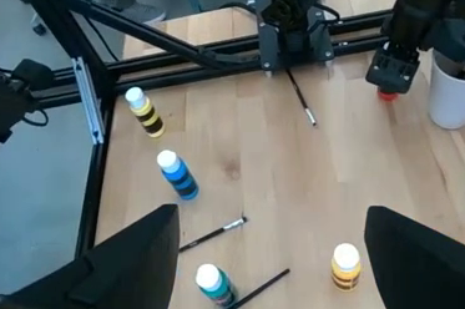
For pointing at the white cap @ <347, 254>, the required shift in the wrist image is down.
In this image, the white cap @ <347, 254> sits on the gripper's right.
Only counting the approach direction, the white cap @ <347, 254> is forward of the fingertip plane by 27.5 centimetres.
